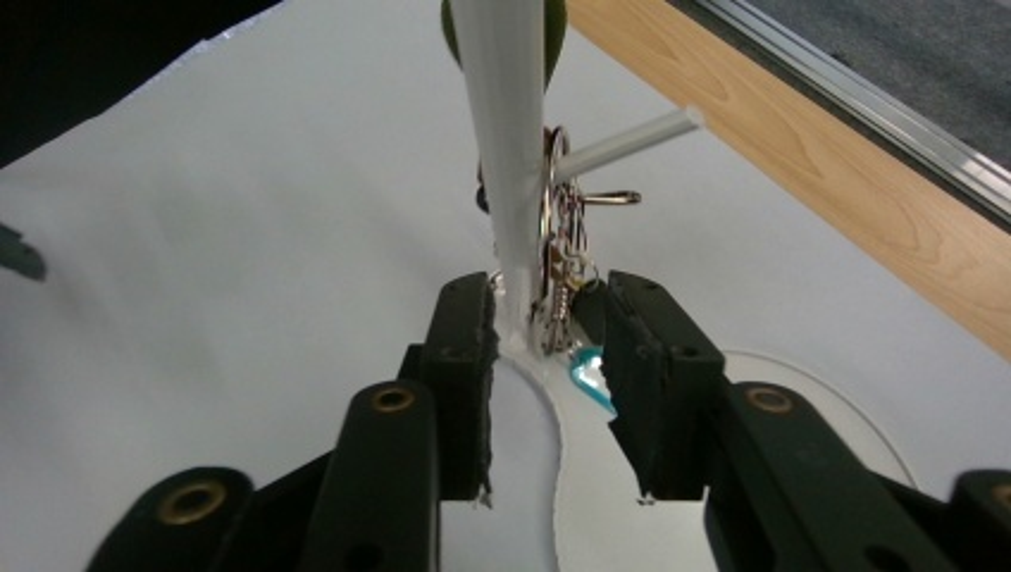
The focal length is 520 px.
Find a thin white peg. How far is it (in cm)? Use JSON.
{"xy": [625, 134], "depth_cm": 15.2}
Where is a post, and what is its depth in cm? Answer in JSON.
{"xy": [509, 144], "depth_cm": 14.3}
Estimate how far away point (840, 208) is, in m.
0.330
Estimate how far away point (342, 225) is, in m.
0.332
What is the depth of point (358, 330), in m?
0.303
